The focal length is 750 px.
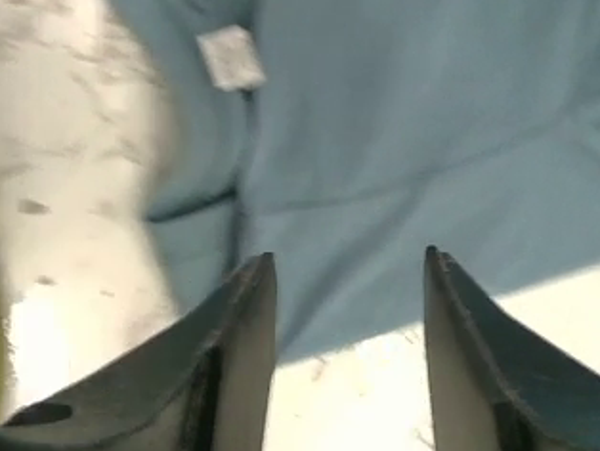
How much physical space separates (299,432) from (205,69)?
18.7 cm

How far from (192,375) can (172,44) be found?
0.276m

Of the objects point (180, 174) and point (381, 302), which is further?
point (381, 302)

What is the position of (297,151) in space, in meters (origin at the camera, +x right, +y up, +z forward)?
(-0.001, 0.036, 0.364)

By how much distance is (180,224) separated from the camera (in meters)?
0.354

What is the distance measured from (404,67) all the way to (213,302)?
277 mm

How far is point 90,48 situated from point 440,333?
0.847 feet

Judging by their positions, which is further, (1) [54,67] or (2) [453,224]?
(2) [453,224]

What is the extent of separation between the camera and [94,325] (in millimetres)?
355

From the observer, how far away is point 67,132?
1.110ft

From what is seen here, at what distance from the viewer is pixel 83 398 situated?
0.270 feet

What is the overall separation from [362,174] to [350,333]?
0.081 meters

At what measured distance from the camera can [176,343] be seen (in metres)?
0.101

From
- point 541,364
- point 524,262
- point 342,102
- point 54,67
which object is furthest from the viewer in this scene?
point 524,262

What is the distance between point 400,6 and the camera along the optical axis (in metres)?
0.365

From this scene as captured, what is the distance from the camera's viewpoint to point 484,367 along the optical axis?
0.090 meters

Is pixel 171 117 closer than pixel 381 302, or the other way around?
pixel 171 117

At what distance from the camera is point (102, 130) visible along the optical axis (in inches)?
13.46

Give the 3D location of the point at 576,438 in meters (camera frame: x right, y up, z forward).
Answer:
(0.023, -0.018, 0.063)

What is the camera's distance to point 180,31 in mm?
341

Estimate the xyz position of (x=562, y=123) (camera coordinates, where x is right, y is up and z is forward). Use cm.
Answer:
(14.3, 5.5, 39.6)

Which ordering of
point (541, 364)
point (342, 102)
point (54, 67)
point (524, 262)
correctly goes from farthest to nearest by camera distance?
point (524, 262) > point (342, 102) > point (54, 67) > point (541, 364)

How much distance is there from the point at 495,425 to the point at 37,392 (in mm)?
314
